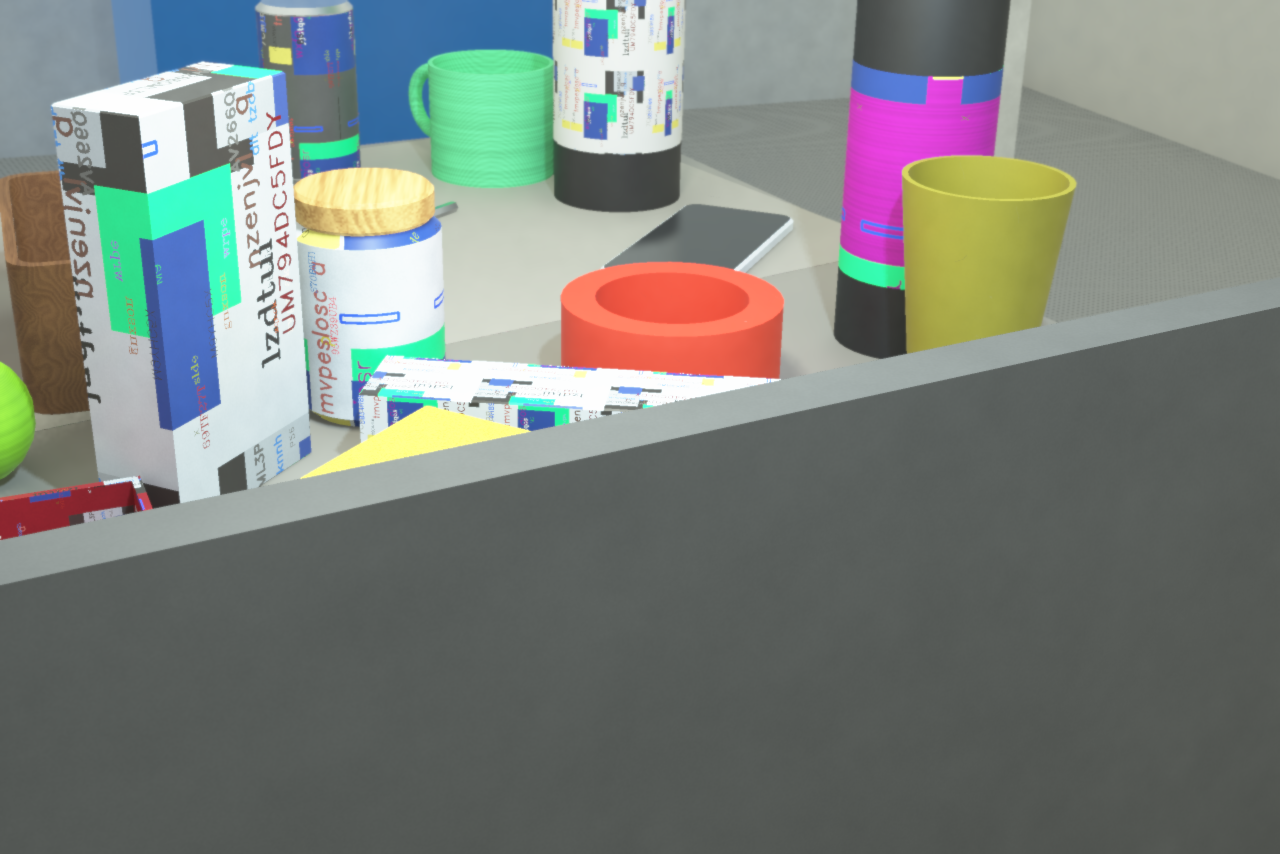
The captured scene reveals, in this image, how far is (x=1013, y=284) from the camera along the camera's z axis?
761mm

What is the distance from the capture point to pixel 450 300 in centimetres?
93.2

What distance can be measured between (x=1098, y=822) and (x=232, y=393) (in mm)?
378

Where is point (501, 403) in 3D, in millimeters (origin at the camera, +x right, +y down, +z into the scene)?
(-59, -10, 700)

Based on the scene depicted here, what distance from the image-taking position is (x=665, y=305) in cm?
84.2

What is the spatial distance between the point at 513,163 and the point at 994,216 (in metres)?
0.482

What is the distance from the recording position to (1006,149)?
2.369 metres

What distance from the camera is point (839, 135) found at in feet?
13.193

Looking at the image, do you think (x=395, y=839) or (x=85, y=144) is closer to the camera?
(x=395, y=839)

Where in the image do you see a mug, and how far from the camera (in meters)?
(487,117), 1.128 meters

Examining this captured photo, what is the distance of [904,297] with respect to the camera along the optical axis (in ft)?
2.768

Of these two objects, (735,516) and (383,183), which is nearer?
(735,516)

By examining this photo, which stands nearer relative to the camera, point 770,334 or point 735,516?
point 735,516

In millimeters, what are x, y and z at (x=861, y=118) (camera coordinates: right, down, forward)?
(112, -156, 826)

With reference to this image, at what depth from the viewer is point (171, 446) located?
25.54 inches

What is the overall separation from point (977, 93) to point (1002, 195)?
5.2cm

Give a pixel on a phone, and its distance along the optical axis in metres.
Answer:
[709,238], 1.021 metres

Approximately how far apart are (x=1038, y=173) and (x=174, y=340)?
42.0cm

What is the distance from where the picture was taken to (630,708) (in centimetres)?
42.7
